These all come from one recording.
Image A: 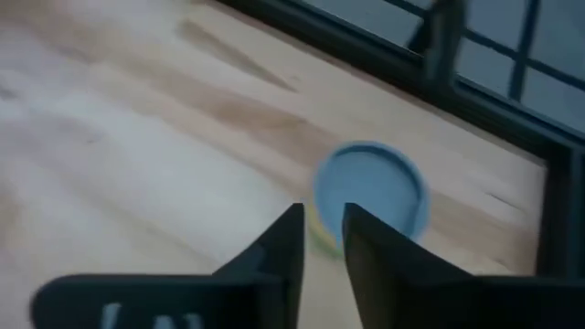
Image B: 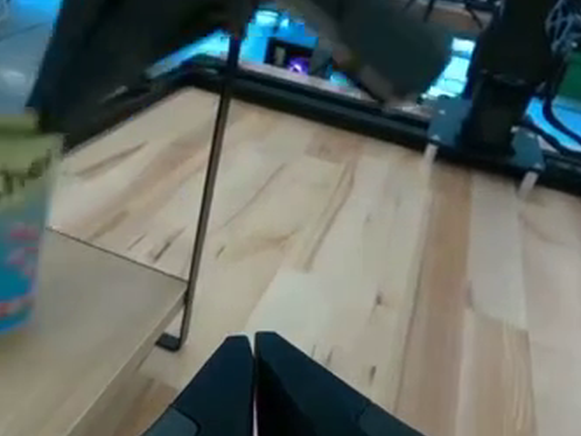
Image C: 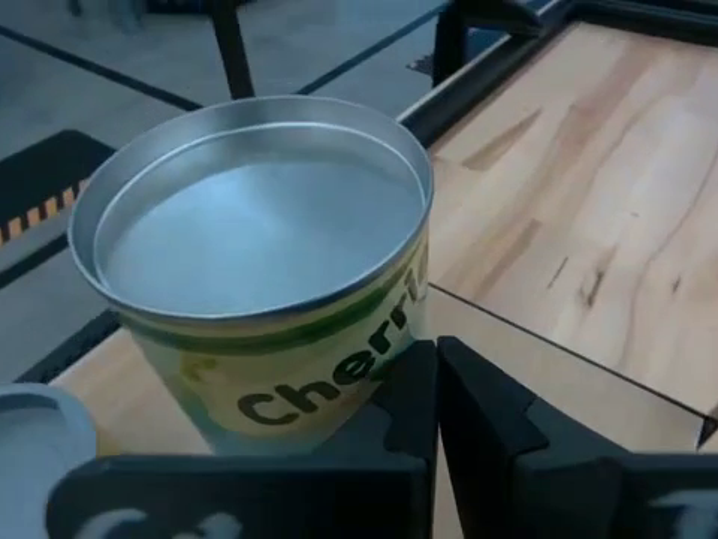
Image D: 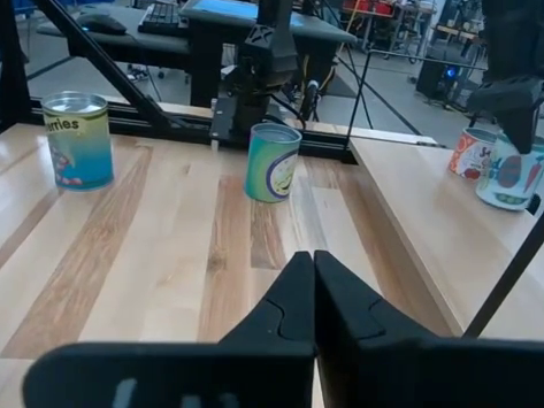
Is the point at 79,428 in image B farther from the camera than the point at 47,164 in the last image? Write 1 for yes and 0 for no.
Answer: 0
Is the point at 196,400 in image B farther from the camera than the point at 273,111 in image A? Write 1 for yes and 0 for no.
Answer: 0
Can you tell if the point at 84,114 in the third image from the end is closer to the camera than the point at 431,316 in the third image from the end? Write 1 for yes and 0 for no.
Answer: 1
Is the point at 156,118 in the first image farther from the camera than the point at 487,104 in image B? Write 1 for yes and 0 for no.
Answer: 0
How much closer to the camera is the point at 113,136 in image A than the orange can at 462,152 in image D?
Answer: 33.2 centimetres
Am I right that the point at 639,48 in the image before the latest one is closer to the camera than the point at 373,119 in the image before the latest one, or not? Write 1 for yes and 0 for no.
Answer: 0
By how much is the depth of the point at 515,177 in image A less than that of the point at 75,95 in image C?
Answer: 212.9 centimetres
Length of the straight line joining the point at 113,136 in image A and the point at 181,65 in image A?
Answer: roughly 7.9 centimetres
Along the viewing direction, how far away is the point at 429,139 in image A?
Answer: roughly 23.4 centimetres
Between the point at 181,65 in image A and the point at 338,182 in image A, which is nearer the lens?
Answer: the point at 338,182 in image A
